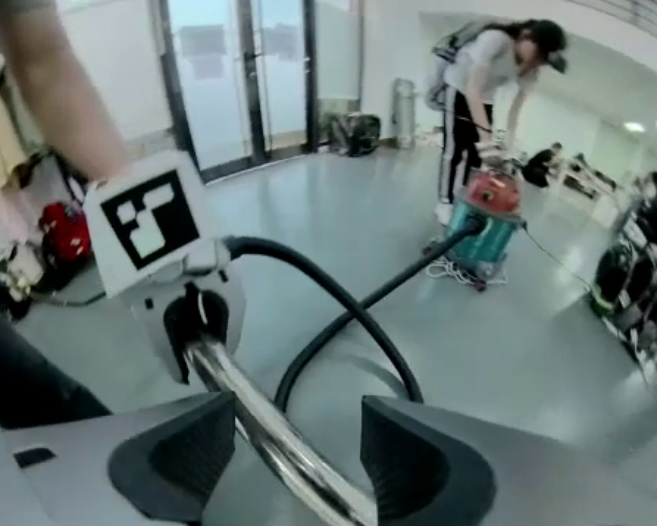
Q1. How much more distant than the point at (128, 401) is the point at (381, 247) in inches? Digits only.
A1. 28.7

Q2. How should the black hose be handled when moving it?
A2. Move it gently and avoid kinking it.

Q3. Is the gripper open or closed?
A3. The gripper is open, with a wide gap between its two jaws.

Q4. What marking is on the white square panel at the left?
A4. It has a black square with a blocky white pattern inside, like a printed marker.

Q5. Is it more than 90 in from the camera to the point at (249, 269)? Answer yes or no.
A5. No.

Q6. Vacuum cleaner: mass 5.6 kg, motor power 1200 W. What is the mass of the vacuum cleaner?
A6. The vacuum cleaner has a mass of 5.6 kg.

